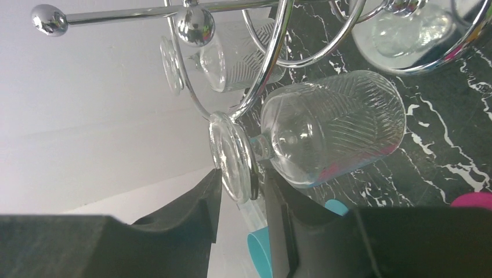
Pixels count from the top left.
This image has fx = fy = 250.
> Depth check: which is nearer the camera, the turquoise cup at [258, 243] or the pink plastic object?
pink plastic object
